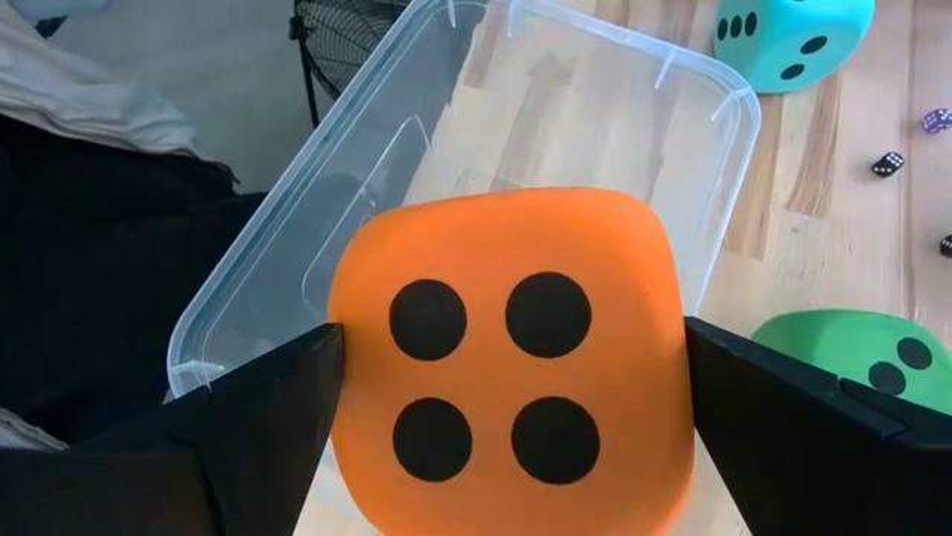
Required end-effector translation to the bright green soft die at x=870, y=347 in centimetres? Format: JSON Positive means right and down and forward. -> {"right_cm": 19.9, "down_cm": 7.5, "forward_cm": 12.7}
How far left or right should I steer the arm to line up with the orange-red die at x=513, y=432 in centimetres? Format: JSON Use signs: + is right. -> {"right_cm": -0.2}
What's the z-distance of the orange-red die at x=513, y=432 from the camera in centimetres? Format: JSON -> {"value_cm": 9.9}
